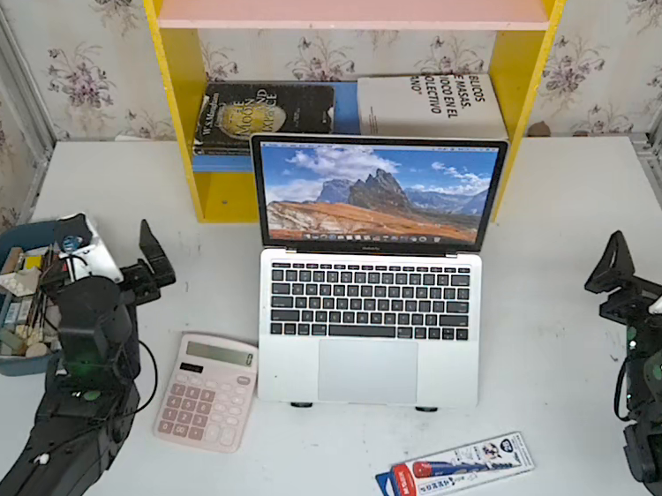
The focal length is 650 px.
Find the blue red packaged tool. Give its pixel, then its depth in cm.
(475, 463), 83.6 cm
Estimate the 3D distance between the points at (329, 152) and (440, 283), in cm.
26.3
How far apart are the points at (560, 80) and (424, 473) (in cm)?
74.8
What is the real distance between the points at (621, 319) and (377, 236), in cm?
31.4
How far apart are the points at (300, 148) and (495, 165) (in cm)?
23.3
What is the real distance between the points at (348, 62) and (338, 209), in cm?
42.0
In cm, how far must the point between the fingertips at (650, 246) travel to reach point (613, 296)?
9.6
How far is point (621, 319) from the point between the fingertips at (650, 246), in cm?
10.3
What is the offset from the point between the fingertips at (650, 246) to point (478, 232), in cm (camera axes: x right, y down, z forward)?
-19.6, -1.4, 6.5
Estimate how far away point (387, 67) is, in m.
1.163
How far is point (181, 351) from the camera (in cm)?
92.0
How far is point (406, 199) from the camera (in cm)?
81.6
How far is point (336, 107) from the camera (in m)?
1.072
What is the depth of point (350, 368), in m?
0.889
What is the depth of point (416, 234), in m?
0.865
